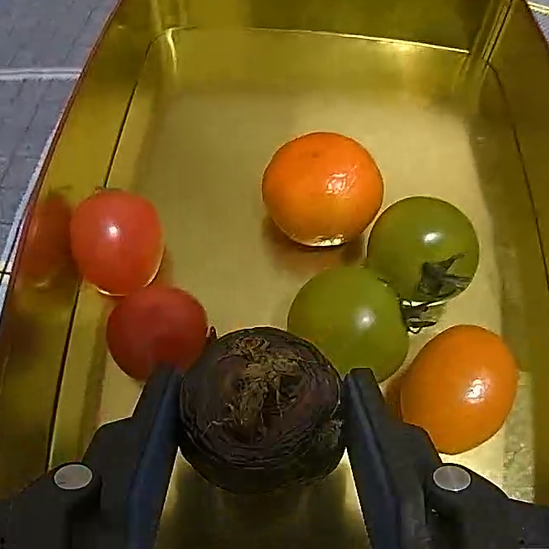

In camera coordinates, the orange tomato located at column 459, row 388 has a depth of 12.9 centimetres.
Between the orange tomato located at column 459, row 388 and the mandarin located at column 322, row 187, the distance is 7.4 centimetres.
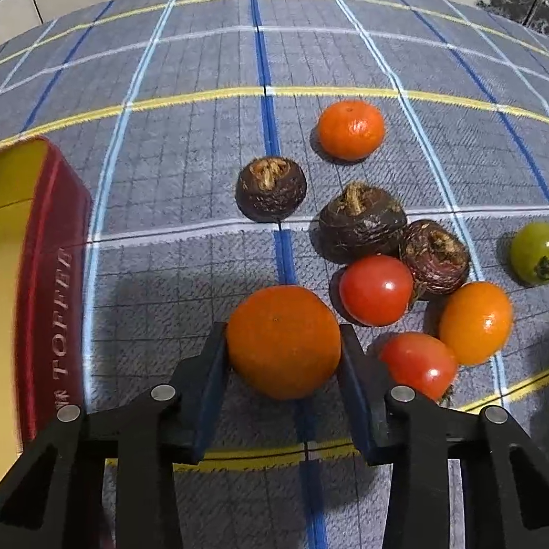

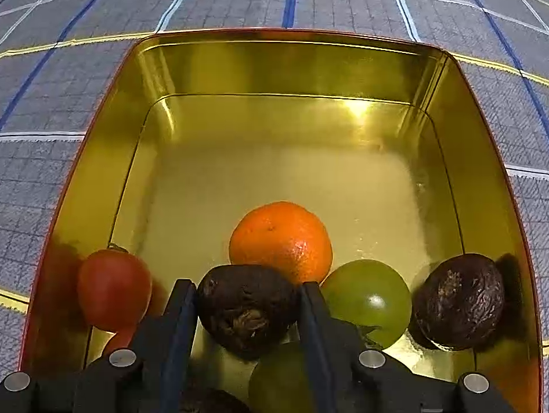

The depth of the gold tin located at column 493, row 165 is 12.5 centimetres.
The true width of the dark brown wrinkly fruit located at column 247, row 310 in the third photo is 3.3 centimetres.
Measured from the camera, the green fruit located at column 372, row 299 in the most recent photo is 11.6 centimetres away.
